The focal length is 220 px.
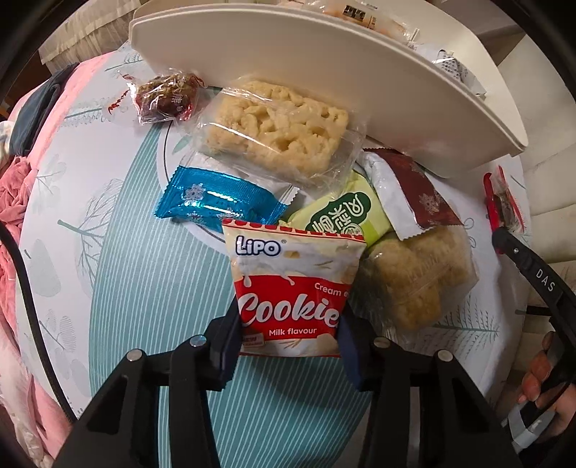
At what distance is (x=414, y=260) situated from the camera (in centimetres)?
9.2

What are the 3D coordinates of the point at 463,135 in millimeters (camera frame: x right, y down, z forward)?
(95, -59, 81)

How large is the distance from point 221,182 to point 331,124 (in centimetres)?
6.6

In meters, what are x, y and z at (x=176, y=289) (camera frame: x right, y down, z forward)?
(-0.063, 0.026, 0.114)

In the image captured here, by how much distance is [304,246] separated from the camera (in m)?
0.083

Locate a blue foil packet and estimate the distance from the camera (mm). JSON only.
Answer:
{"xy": [215, 200], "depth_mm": 104}

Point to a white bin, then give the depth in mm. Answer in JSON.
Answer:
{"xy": [324, 72], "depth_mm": 89}

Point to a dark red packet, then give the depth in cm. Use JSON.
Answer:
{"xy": [413, 194], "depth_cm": 9.6}

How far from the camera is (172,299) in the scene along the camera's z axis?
113mm

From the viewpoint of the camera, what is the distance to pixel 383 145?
131 millimetres

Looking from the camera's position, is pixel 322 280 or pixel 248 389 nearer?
pixel 322 280

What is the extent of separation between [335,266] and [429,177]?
4.41 inches

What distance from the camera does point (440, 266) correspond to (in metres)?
0.093

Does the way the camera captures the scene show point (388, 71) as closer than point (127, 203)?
Yes

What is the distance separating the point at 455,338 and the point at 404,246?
0.337 ft

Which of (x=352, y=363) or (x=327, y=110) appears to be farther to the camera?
(x=327, y=110)

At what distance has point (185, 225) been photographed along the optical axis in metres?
0.119

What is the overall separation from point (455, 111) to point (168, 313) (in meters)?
0.189

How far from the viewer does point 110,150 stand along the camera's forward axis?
0.406ft

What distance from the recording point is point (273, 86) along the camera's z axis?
4.05 inches

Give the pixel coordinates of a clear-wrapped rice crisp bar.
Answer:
(273, 126)

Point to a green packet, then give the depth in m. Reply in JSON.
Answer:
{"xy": [342, 215], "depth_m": 0.104}
